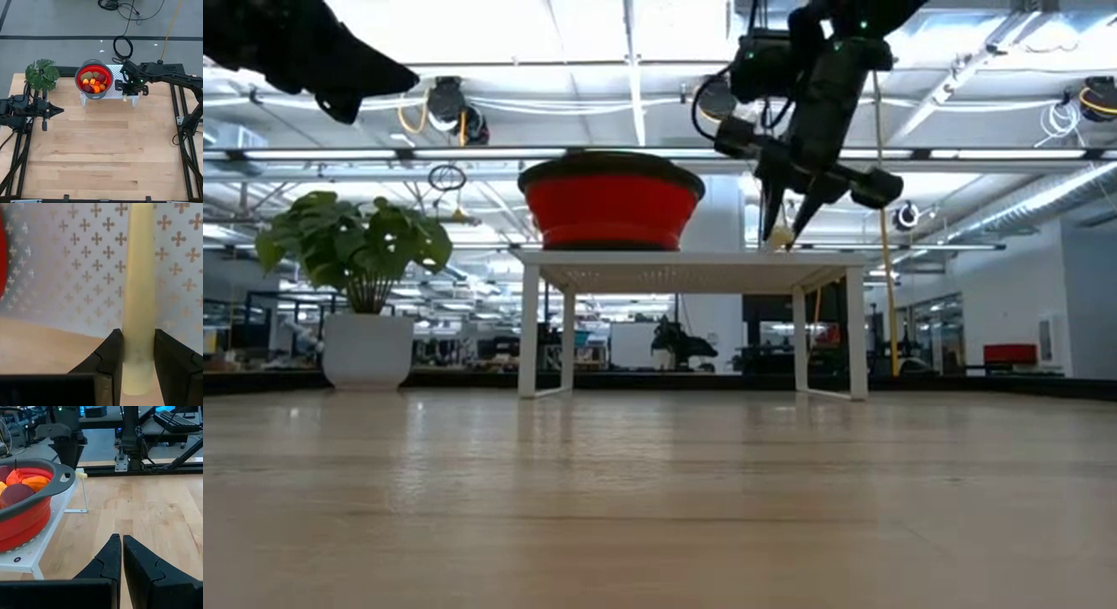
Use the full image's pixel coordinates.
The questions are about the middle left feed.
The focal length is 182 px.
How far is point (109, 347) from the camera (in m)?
0.08
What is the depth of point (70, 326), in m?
0.14
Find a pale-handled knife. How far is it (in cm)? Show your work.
Location: (139, 287)
Endpoints: (124, 299), (154, 299)
Apparent size = 154 - 124 = 30 px
Physical size ~ 1.6 cm
Distance = focal length * physical size / apparent size = 182 * 1.6 / 30 = 9.7 cm
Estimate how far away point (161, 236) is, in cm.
9.7
